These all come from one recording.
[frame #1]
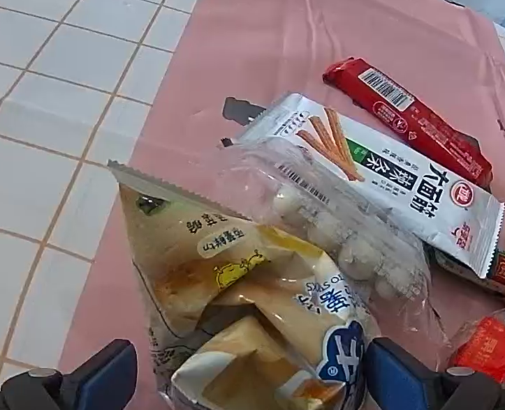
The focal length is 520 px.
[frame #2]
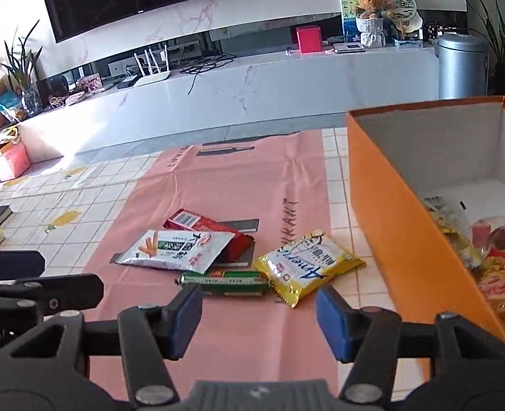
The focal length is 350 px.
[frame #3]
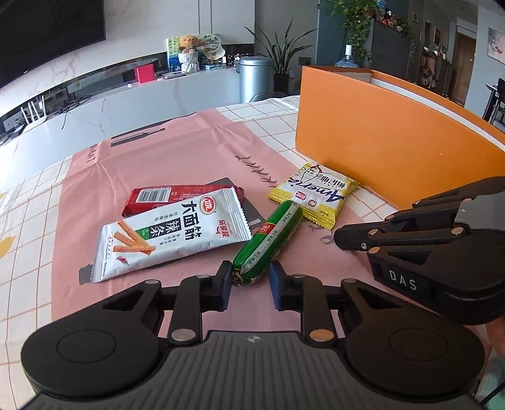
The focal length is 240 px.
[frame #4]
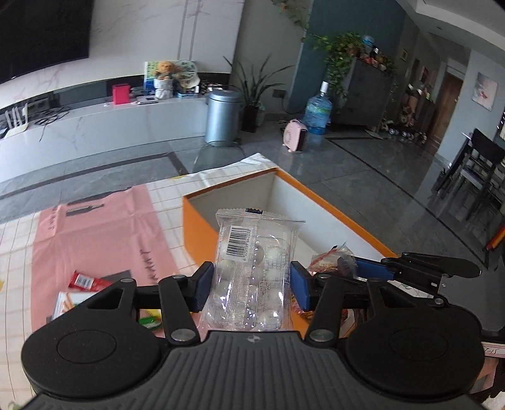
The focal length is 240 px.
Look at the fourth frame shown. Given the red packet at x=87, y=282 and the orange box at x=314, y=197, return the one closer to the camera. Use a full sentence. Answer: Of the red packet at x=87, y=282 and the orange box at x=314, y=197, the one in front from the camera's view is the red packet.
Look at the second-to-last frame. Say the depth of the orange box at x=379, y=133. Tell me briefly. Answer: The orange box at x=379, y=133 sits 8.0 inches from the camera.
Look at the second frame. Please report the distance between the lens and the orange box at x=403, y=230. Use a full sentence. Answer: The camera sees the orange box at x=403, y=230 at a depth of 9.2 inches.
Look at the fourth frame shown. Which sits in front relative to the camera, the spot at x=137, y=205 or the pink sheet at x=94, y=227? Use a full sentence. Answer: Looking at the spot at x=137, y=205 and the pink sheet at x=94, y=227, the camera sits closer to the pink sheet at x=94, y=227.
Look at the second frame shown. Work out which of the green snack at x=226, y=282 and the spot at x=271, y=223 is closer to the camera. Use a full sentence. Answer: Comparing the green snack at x=226, y=282 and the spot at x=271, y=223, the smaller distance from the camera belongs to the green snack at x=226, y=282.
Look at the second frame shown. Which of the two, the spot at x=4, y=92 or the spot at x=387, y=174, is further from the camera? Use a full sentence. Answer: Comparing how far the spot at x=4, y=92 and the spot at x=387, y=174 are from the camera, the farther is the spot at x=4, y=92.
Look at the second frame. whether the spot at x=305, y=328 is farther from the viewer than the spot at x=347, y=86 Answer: No
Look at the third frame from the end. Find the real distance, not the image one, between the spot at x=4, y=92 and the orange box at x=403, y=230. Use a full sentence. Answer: The actual distance between the spot at x=4, y=92 and the orange box at x=403, y=230 is close to 103.3 inches.
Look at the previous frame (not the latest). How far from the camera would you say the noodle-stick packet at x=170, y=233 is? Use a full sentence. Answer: The z-distance from the camera to the noodle-stick packet at x=170, y=233 is 6.9 inches.
